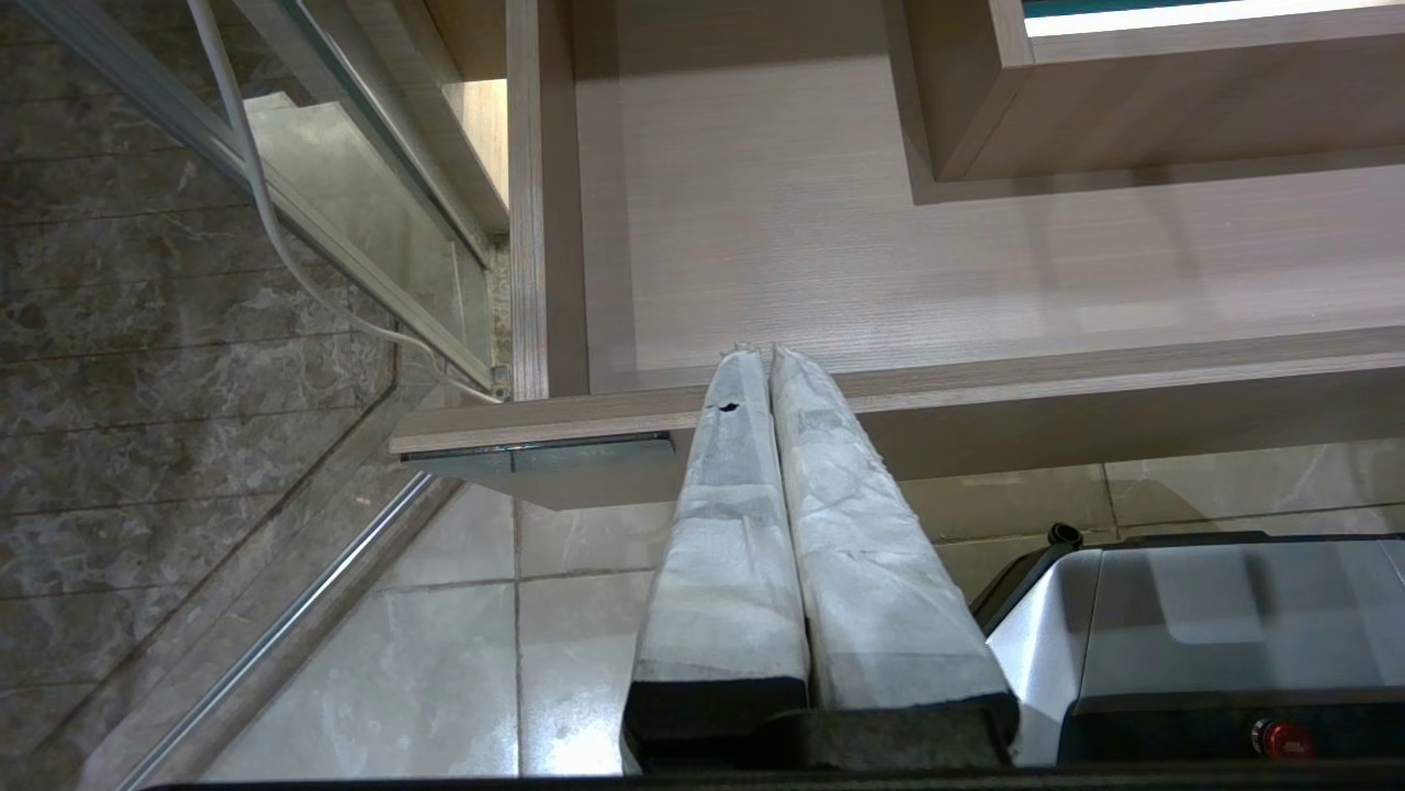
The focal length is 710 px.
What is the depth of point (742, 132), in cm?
51.1
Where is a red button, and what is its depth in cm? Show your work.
Pixel: (1280, 737)
Opposite edges: (1255, 739), (1311, 739)
Size in pixels = 1311 - 1255 = 56 px
Real size ≈ 3.2 cm
Distance = focal length × real size / size in pixels = 710 × 3.2 / 56 = 40.6 cm
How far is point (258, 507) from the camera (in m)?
0.70
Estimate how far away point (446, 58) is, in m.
0.55
